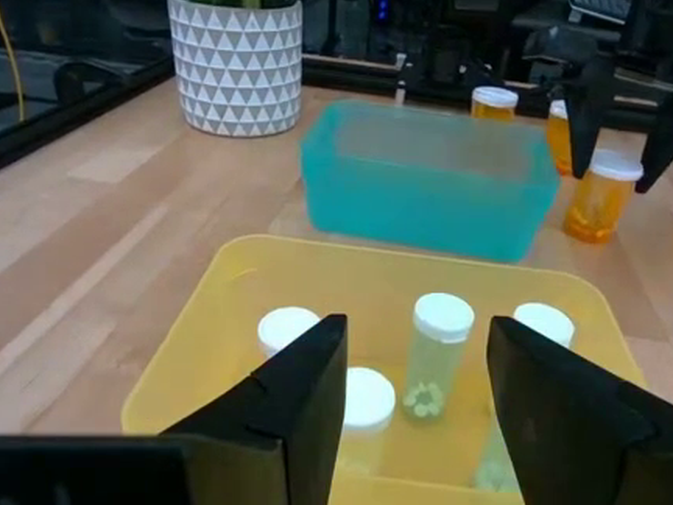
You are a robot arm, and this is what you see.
> what is distance of point column 468, row 156 to the camera
A) 74.5 centimetres B) 45.0 centimetres C) 27.2 centimetres
B
> Along the viewing direction, how far away is point column 184, row 187?
A) 130.4 centimetres B) 63.7 centimetres C) 44.5 centimetres D) 91.1 centimetres
C
> Estimate the distance from the camera to point column 49, row 312.
A) 18.5 centimetres B) 30.7 centimetres C) 11.1 centimetres D) 6.7 centimetres
B
> Distance from camera to point column 45, row 197 minus distance to point column 421, row 398: what is it?
A) 24.2 centimetres B) 17.2 centimetres C) 34.0 centimetres
B
> Okay, point column 30, row 279 versus point column 220, row 254: which one's closer to the camera?
A) point column 30, row 279 B) point column 220, row 254
B
> How far does point column 30, row 279 sit from point column 45, row 197?
A) 5.5 centimetres B) 11.3 centimetres
B
> Estimate the distance that separates point column 220, row 254 and point column 184, row 187.
A) 21.4 centimetres B) 10.2 centimetres
A
